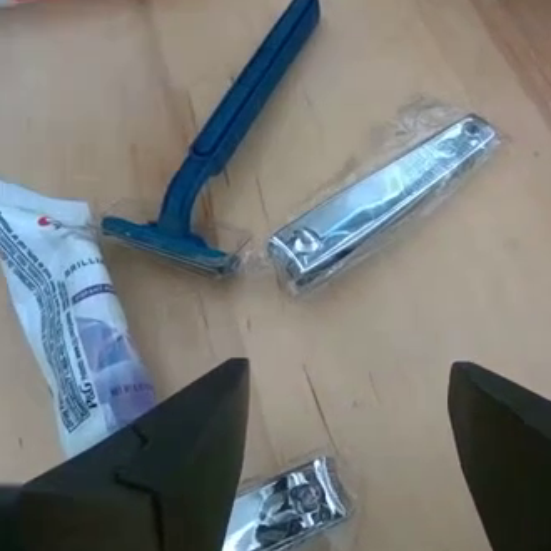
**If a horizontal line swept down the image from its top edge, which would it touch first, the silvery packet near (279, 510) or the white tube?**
the white tube

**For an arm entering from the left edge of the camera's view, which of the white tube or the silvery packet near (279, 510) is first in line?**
the white tube

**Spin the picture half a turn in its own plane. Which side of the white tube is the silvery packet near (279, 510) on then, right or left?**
left

